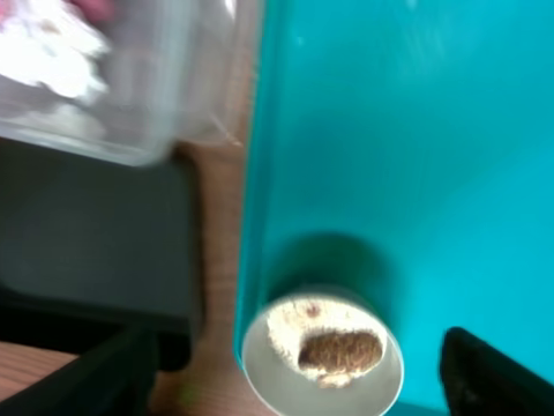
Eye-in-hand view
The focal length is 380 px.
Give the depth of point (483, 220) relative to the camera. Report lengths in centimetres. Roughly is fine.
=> 26 centimetres.
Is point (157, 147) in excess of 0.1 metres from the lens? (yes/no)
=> Yes.
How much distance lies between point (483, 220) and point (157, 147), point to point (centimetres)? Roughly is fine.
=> 25 centimetres.
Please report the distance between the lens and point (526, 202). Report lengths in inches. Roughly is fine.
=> 10 inches.
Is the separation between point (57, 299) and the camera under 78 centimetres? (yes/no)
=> Yes.
